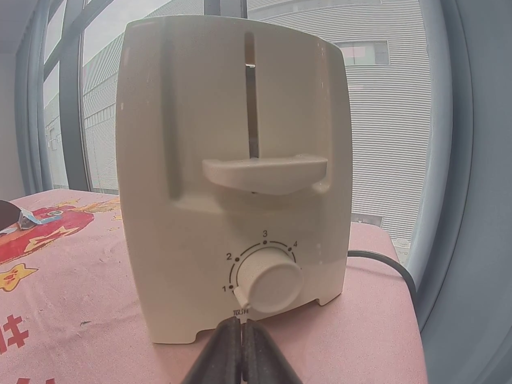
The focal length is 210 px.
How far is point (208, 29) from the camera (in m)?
0.07
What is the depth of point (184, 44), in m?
0.07
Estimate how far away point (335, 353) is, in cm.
9.1
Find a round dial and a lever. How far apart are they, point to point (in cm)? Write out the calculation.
Round dial: pixel (268, 284), depth ~ 9.0 cm
Lever: pixel (263, 173), depth ~ 7.1 cm
Gap across the image ~ 4.5 cm
Depth gap = 9.0 - 7.1 = 1.9 cm
Total distance = sqrt(gap across the image**2 + depth gap**2) = sqrt(4.5**2 + 1.9**2) = 4.9 cm
